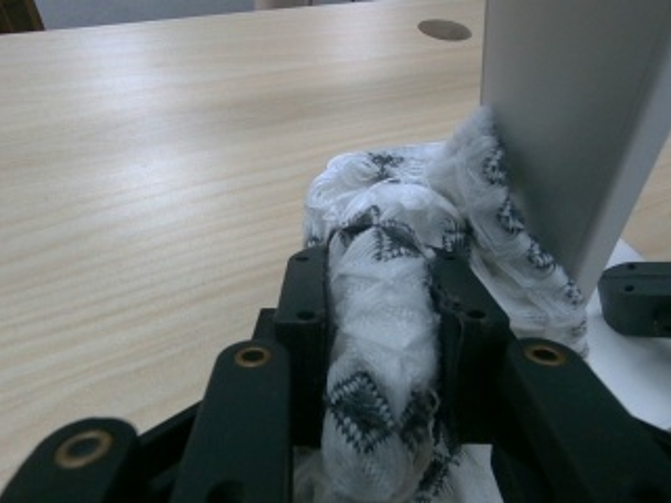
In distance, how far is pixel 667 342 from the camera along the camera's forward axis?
17.5 cm

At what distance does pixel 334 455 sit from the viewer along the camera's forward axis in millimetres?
70

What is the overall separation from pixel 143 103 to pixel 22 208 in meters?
0.108

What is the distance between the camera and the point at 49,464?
5.2 centimetres

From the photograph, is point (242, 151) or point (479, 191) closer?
point (479, 191)

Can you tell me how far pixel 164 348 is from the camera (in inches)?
6.86

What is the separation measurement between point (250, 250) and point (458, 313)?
0.485 feet

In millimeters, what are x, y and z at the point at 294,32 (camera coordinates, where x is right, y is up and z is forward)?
(-35, 189, 390)

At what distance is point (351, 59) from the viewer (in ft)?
1.187

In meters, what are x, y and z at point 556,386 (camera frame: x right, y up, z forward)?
(0.031, -0.019, 0.063)

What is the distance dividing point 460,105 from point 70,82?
27.0 cm

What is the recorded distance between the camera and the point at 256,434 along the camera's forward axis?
5.5 cm

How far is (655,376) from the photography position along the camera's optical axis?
163mm

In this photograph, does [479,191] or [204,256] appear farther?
[204,256]

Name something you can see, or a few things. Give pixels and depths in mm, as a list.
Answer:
- cloth (386, 315): 81 mm

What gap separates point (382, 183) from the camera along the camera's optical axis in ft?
0.365

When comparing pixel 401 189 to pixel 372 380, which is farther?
pixel 401 189

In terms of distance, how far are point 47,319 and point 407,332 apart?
16.3 cm
